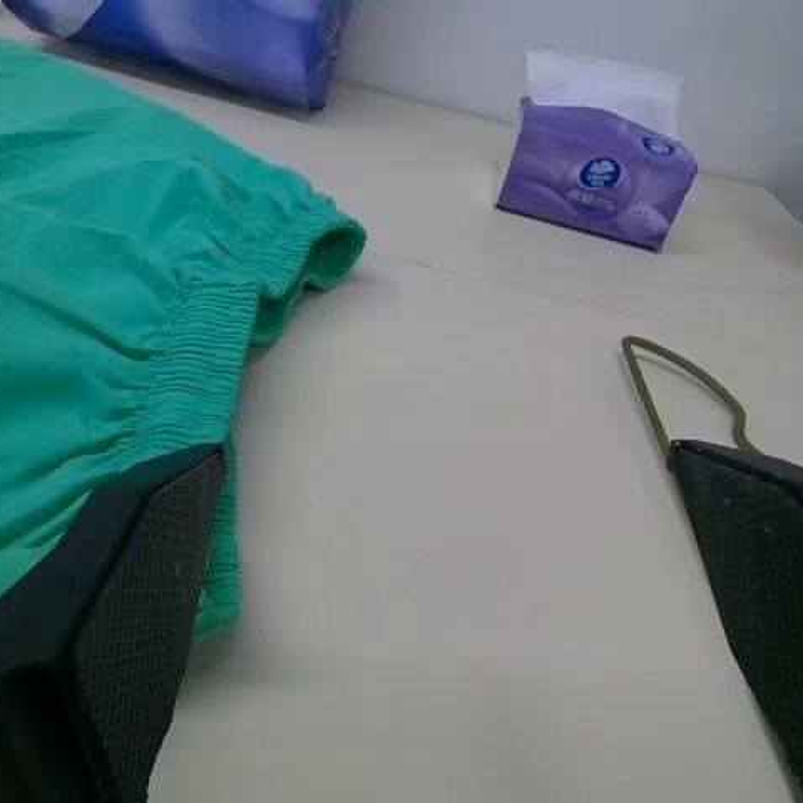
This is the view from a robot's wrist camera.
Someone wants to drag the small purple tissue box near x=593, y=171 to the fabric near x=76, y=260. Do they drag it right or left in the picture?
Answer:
left
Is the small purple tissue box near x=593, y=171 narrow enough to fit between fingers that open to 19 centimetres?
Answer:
yes
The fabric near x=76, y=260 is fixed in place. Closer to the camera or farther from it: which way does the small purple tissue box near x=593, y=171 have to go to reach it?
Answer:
closer
